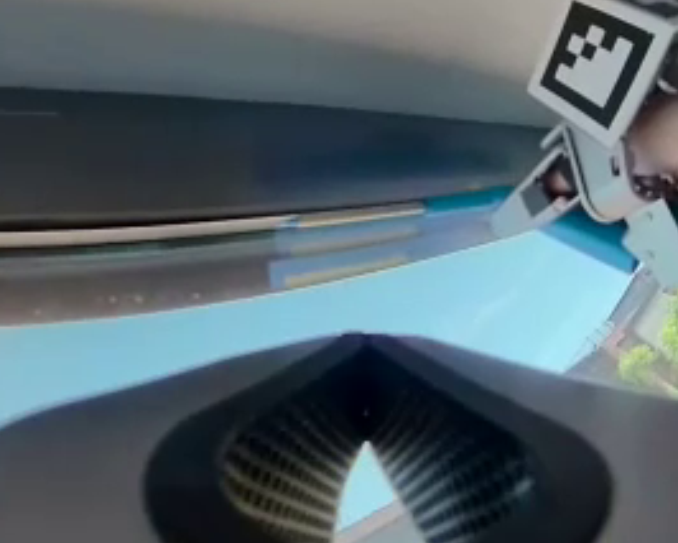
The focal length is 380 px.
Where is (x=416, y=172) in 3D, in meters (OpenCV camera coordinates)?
(0.075, -0.093, 0.357)

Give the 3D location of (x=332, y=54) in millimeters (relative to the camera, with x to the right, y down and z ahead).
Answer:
(-7, -167, 268)

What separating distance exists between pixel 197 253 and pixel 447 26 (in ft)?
0.963

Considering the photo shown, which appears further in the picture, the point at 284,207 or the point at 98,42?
the point at 284,207

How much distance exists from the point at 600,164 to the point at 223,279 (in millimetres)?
274

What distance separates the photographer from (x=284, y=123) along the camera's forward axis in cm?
28.6

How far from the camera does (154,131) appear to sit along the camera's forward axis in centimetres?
23.5

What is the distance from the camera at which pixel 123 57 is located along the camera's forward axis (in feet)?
0.661

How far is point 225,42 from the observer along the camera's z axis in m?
0.224

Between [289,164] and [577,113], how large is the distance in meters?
0.205

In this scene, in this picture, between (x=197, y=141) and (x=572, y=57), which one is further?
(x=197, y=141)

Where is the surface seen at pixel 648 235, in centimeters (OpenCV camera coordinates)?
(17.2, -0.9, 18.1)

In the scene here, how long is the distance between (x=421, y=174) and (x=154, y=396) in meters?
0.325

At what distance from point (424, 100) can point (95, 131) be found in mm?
289

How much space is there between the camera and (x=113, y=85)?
0.692 ft

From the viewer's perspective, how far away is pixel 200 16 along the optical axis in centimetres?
20.5

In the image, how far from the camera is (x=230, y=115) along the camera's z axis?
0.263 m

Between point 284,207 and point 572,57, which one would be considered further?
point 284,207

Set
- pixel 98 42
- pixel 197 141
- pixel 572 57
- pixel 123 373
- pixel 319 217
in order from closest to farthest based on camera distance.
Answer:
pixel 572 57
pixel 98 42
pixel 197 141
pixel 319 217
pixel 123 373

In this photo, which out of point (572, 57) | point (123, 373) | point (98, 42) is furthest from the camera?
point (123, 373)

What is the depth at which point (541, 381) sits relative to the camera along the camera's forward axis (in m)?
0.085

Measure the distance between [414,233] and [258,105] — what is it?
0.199 meters

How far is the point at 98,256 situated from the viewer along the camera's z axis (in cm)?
23.2
